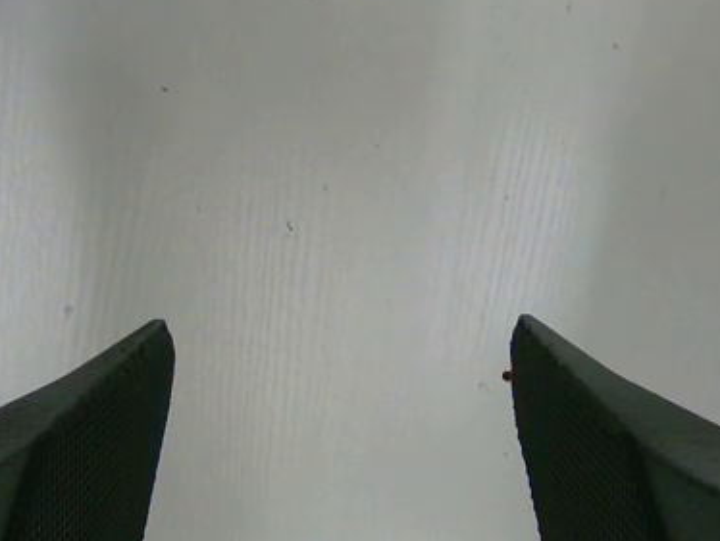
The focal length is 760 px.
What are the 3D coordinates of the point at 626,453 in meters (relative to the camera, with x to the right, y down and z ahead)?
(0.031, 0.021, 0.088)

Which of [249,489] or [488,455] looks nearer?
[249,489]

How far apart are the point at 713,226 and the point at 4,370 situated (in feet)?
1.042

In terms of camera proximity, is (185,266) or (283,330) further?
(283,330)

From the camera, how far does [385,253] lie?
11.96 inches

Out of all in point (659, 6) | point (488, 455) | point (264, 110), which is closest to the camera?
point (264, 110)

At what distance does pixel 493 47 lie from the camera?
11.66 inches

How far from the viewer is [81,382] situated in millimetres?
110

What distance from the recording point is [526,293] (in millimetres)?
335

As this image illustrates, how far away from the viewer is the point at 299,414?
0.310 m

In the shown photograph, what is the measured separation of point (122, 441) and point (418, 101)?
8.11 inches

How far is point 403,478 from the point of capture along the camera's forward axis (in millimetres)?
338

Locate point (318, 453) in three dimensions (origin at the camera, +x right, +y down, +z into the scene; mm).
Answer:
(-17, 76, 318)

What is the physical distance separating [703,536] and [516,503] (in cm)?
31.3

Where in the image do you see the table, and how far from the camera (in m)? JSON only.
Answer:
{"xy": [353, 122], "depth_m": 0.284}

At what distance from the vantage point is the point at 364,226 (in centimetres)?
29.7

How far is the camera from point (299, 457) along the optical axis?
31.6cm

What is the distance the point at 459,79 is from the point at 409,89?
0.072 ft
